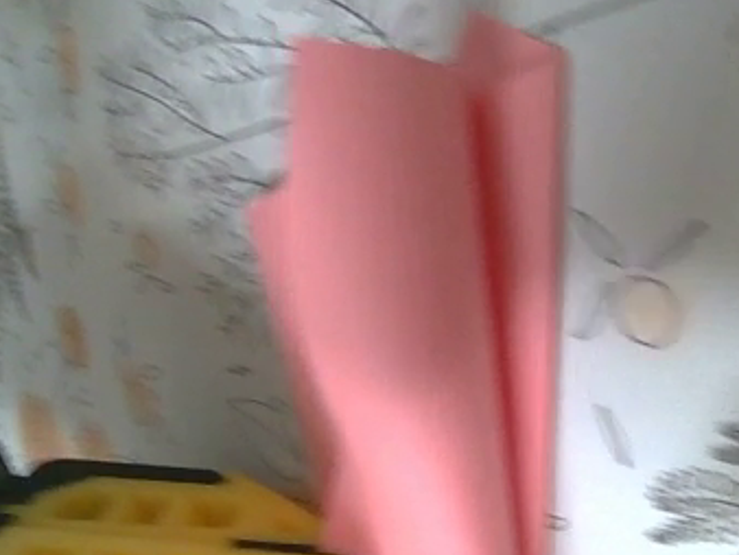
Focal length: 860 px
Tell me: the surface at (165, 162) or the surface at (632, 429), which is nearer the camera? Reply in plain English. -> I'd say the surface at (632, 429).
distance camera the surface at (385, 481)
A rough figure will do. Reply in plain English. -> The camera is 0.13 m from the surface at (385, 481).
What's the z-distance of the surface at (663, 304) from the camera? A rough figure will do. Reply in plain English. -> Depth: 0.11 m.
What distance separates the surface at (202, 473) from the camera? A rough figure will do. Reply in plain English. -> Maybe 0.17 m.
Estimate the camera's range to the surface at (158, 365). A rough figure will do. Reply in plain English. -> It's 0.21 m away.
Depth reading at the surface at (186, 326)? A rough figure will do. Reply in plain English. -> That's 0.20 m.
